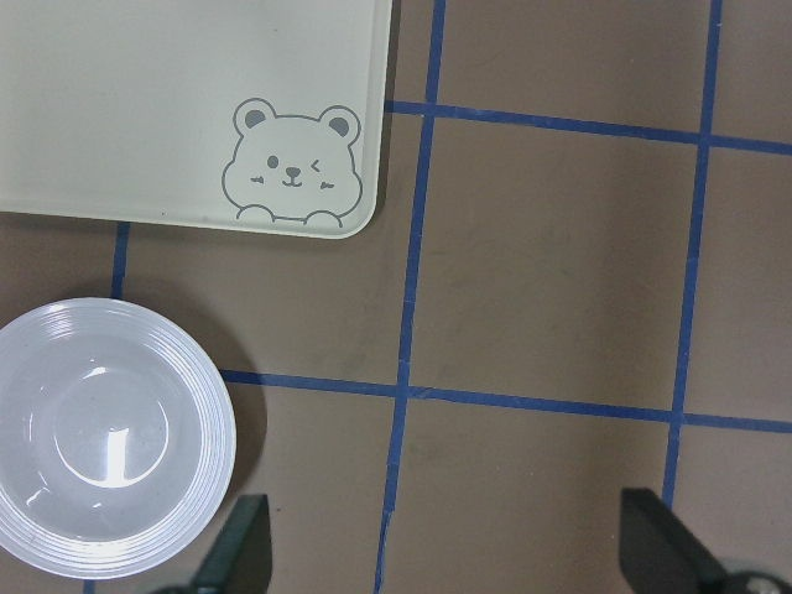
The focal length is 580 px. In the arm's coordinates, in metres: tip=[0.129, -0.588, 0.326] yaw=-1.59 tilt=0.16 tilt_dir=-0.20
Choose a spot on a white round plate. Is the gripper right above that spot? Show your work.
White round plate: pixel (119, 433)
Going straight down, the gripper lands at: (403, 382)
Offset right in the image ≈ -0.240 m
Offset up in the image ≈ -0.038 m
Image right, in the arm's axes = (cos(yaw), sin(yaw)) = (cos(-1.59), sin(-1.59)) = (-0.019, -1.000)
Image up, in the arm's axes = (-sin(yaw), cos(yaw)) = (1.000, -0.019)
Move = offset right × image right + offset up × image up = -0.240 × (-0.019, -1.000) + (-0.038) × (1.000, -0.019) = (-0.033, 0.241) m
Goal = tip + move = (0.129, -0.588) + (-0.033, 0.241) = (0.096, -0.347) m
Length of the move = √((-0.033)² + 0.241²) = 0.243 m
Lined up (within 0.02 m)? 0.243 ≥ 0.02, so no
